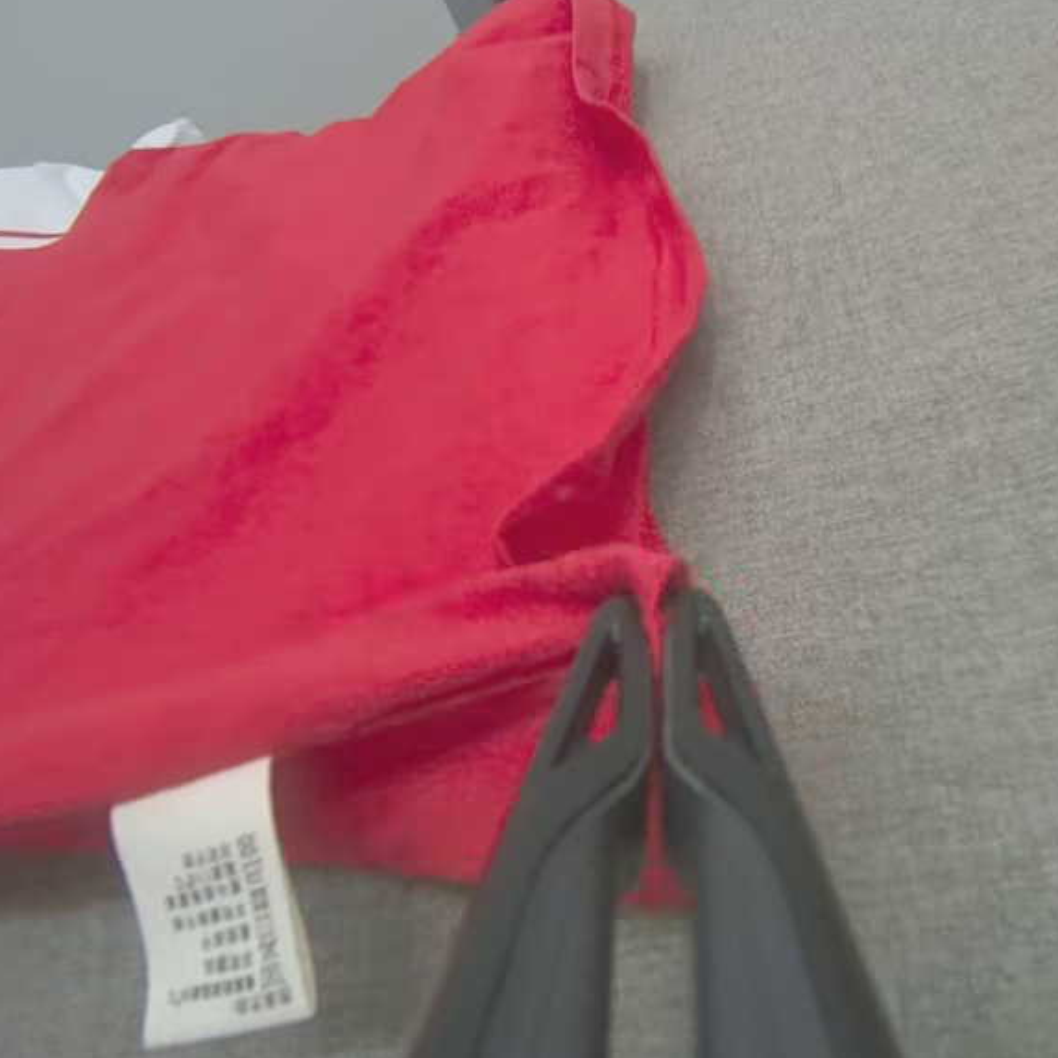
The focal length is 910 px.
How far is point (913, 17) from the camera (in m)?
0.24
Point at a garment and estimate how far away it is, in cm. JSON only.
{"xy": [183, 510], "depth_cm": 20.0}
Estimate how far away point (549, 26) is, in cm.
25.5
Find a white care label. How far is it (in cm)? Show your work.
Position in the image: (233, 985)
Opposite edges: (183, 785), (233, 1033)
Apparent span = √((233 - 183)² + (1033 - 785)²) = 253 px
True span ≈ 3.5 cm
Distance = focal length · true span / apparent span = 910 · 3.5 / 253 = 12.6 cm
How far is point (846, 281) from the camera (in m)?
0.18
